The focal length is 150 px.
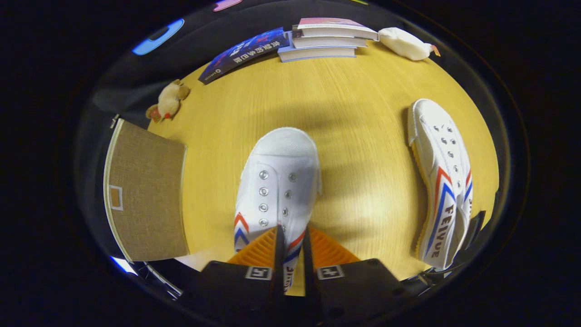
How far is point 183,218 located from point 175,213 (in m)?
0.03

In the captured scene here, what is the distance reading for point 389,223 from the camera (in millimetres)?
131

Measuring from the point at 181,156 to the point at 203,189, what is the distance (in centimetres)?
10.4

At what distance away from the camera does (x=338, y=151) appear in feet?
0.55

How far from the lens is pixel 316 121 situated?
182mm

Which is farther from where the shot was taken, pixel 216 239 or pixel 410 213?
pixel 216 239

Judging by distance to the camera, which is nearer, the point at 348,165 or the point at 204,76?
the point at 348,165

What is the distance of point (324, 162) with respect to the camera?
0.17 metres

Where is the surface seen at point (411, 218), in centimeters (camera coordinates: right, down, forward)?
(13.4, 6.4, 12.3)

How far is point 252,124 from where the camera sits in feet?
0.69

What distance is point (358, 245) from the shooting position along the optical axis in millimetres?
136

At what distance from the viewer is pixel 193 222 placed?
215mm

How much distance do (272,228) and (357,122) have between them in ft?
0.56

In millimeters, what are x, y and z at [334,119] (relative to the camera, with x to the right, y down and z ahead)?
(50, -73, 176)

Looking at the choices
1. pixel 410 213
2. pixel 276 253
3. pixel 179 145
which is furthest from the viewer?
pixel 179 145

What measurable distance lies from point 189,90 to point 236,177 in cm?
44.5

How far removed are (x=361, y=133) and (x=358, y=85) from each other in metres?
0.10

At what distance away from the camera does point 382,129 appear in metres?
0.15

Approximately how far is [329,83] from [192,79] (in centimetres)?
60.1

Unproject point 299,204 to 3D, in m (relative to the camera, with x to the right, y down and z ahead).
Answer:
(0.004, 0.038, 0.138)

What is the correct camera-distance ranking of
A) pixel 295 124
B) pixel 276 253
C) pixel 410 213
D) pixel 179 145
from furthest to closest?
pixel 179 145, pixel 295 124, pixel 410 213, pixel 276 253

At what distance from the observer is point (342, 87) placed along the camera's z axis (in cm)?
18.4
